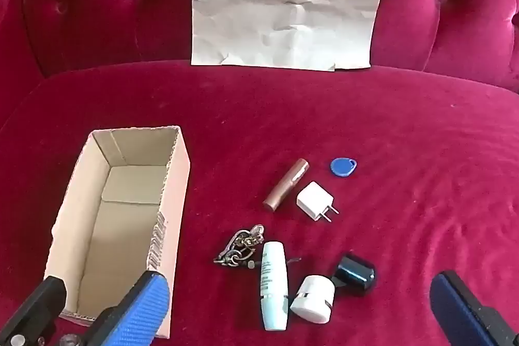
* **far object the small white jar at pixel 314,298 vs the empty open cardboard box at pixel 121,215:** the empty open cardboard box
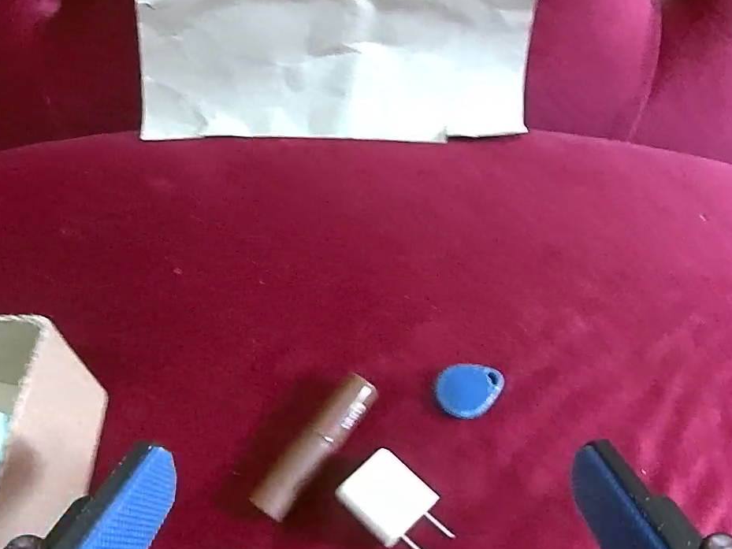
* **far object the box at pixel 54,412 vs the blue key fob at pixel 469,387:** the blue key fob
